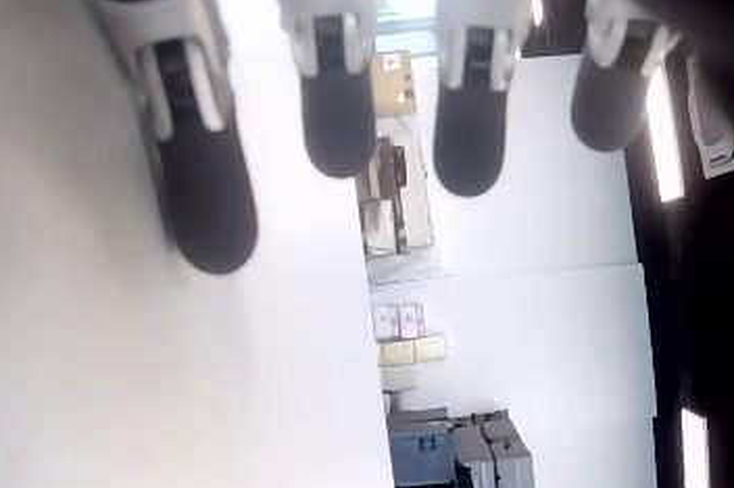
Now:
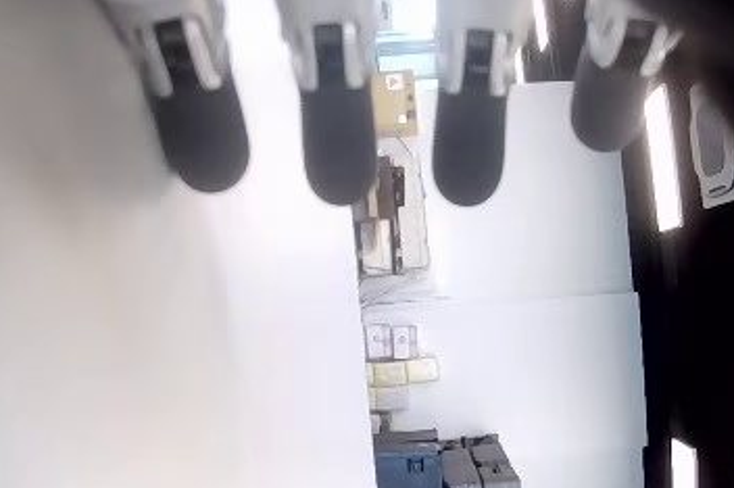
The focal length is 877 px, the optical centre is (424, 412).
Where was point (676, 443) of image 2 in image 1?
[686, 412]
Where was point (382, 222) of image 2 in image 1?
[384, 202]
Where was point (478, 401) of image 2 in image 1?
[487, 377]
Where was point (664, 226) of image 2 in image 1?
[666, 197]
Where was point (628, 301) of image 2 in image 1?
[633, 273]
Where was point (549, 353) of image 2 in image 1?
[556, 327]
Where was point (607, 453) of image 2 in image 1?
[618, 425]
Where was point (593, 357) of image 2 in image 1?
[600, 330]
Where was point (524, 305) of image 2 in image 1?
[530, 280]
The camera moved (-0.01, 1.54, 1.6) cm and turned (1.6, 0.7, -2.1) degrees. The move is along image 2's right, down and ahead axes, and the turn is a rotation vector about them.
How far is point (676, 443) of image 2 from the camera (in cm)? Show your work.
In image 1: (686, 412)
Lens distortion: too large to triangulate
Depth by eye: about 418.5 cm
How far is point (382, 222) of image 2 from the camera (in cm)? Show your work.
In image 1: (384, 202)
Lens distortion: small
With the camera's turn undone = (384, 202) rotated by (-1.6, -0.7, 2.1) degrees = (381, 226)
Shift in y = 226 - 222 = 4 px, too small to triangulate
Depth by eye: about 443.1 cm
